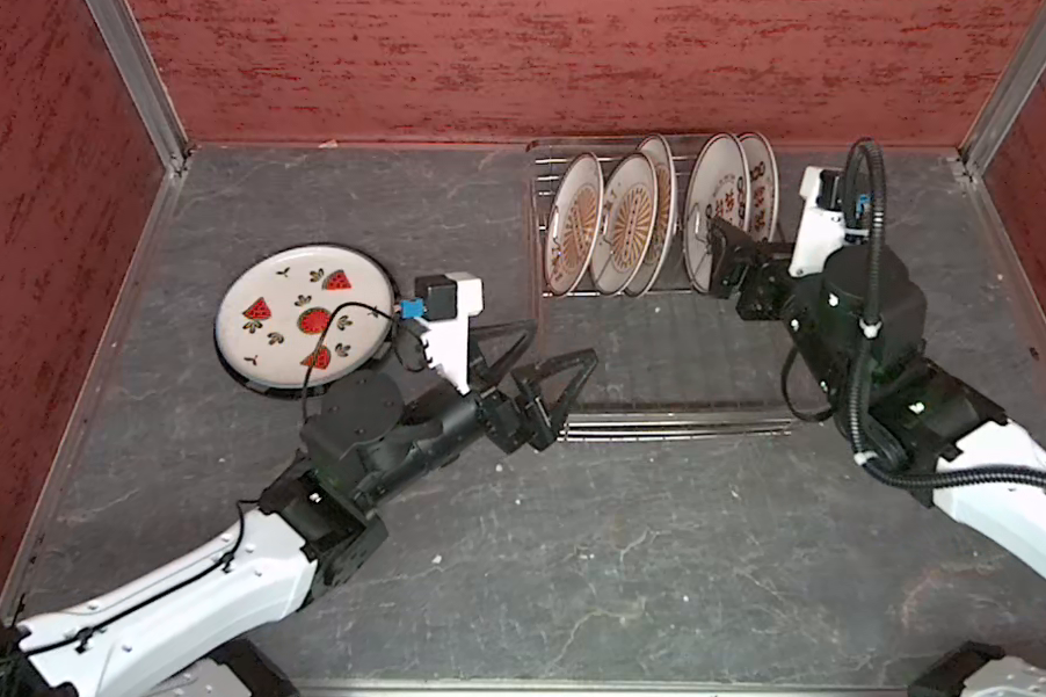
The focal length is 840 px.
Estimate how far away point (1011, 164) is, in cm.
122.3
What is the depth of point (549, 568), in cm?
85.9
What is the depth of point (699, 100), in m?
1.216
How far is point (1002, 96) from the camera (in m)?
1.186
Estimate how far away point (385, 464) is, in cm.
61.2
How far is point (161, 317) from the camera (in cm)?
106.0
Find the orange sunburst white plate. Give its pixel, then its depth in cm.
(572, 231), 109.0 cm
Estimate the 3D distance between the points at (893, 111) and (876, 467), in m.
0.798
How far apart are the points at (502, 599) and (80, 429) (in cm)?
55.5
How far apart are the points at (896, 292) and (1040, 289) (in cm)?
72.4
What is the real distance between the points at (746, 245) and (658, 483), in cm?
34.8
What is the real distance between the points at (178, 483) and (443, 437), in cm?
42.3
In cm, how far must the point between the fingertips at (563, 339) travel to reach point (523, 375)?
10.1
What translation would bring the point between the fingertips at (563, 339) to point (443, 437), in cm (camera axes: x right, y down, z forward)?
-9.6, 6.8, -7.3
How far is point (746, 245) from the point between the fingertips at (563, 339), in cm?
17.6
